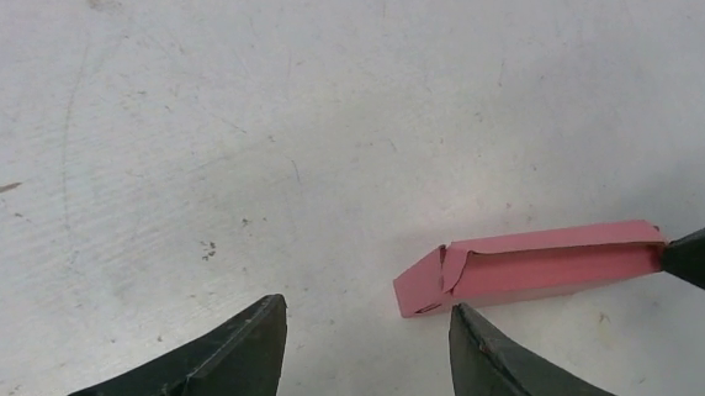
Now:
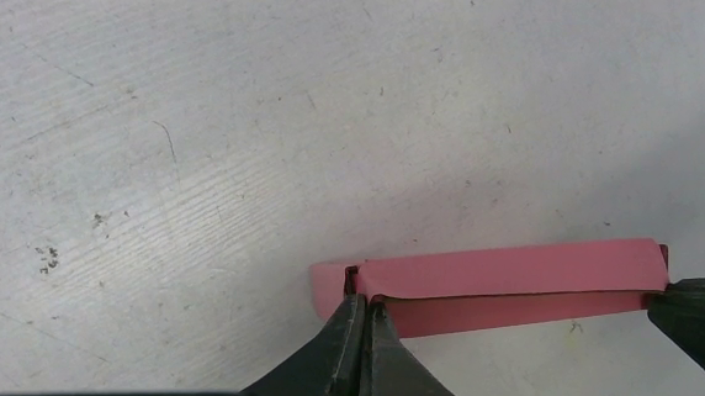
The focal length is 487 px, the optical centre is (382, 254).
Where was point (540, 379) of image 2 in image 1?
[580, 359]
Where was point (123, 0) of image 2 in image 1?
[268, 80]
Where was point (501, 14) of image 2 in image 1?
[520, 91]
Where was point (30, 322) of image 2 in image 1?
[192, 296]
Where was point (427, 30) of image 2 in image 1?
[470, 101]
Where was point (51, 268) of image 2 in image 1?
[210, 256]
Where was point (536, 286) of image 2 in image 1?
[576, 239]
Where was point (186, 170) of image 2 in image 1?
[307, 190]
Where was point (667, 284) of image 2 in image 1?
[668, 240]
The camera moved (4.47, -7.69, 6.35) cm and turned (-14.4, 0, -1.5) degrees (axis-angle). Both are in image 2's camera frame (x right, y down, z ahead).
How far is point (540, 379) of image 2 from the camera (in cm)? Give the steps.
In image 1: (580, 359)
Lens distortion: small
With the camera's turn undone = (580, 359) rotated by (14.4, 0, 1.5) degrees = (574, 240)
Shift in y = 240 - 379 = -139 px
Pixels from centre = 240 - 254 = -14 px
Depth = (focal length · move down - pixels from centre · move ahead) / shift = (487 · (-7.69) - (-14) · 6.35) / (-139) = (-3745.03 - (-88.9)) / (-139) = -3656.13 / (-139) = 26.3 cm
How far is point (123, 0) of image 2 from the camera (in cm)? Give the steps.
In image 1: (268, 80)
Lens distortion: small
With the camera's turn undone = (268, 80) rotated by (14.4, 0, 1.5) degrees = (259, -79)
Shift in x = 259 - 123 = 136 px
Pixels from centre = 259 - 382 = -123 px
Depth = (focal length · move right - pixels from centre · move ahead) / shift = (487 · 4.47 - (-123) · 6.35) / 136 = (2176.89 - (-781.05)) / 136 = 2957.94 / 136 = 21.7 cm
